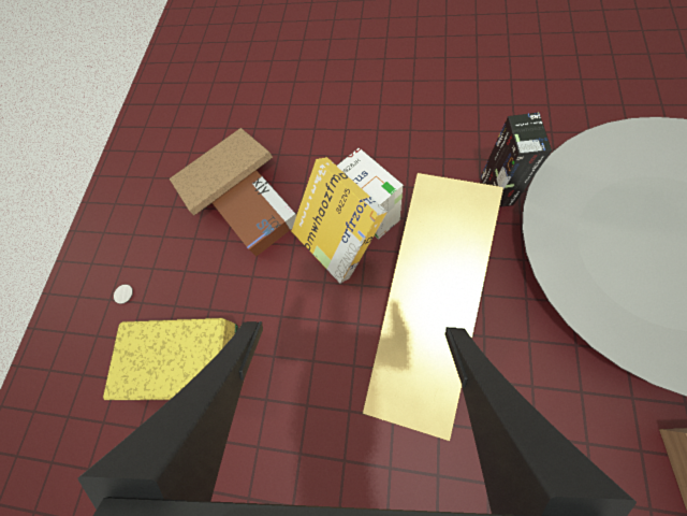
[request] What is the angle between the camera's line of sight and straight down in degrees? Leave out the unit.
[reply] 22
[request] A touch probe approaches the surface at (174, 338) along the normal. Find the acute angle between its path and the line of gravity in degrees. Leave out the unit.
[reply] 0
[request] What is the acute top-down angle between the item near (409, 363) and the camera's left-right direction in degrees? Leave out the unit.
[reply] 74
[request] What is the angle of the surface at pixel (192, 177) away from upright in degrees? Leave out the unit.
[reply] 73
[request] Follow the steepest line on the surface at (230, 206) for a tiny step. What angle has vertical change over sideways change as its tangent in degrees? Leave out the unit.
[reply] 0
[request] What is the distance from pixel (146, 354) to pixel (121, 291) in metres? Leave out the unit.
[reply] 0.095
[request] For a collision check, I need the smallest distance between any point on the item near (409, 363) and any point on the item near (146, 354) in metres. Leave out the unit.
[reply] 0.118
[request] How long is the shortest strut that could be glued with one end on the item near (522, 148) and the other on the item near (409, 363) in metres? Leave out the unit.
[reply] 0.011
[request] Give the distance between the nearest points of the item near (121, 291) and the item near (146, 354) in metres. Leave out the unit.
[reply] 0.035
